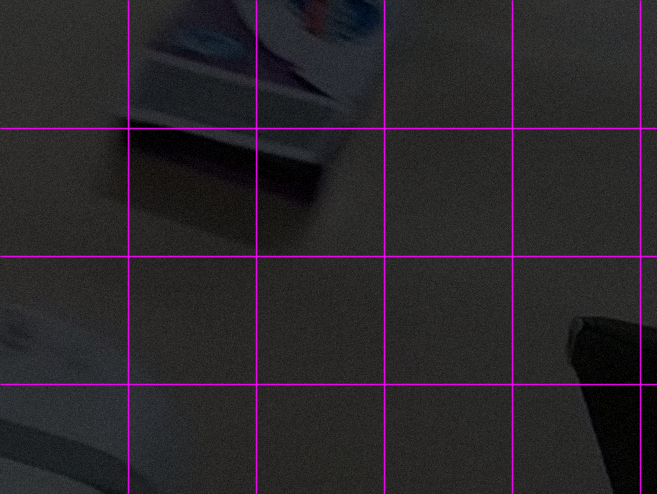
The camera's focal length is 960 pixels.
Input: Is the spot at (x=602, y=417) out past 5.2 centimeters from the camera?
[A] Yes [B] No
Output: A
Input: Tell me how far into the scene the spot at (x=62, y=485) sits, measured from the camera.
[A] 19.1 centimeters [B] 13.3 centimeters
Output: B
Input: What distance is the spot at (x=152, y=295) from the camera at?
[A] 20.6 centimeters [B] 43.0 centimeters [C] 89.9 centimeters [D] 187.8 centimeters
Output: A
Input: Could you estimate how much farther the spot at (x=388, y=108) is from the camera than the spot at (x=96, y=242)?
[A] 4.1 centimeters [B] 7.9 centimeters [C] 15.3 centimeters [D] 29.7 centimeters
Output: B
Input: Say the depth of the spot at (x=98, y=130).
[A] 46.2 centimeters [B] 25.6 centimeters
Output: B
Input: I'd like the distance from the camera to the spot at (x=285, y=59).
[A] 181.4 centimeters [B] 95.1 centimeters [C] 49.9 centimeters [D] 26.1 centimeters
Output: D
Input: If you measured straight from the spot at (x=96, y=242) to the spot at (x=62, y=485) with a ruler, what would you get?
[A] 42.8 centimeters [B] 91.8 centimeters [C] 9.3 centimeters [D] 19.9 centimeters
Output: C
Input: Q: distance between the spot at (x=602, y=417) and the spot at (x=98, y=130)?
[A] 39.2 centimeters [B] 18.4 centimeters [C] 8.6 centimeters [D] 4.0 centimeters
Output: B
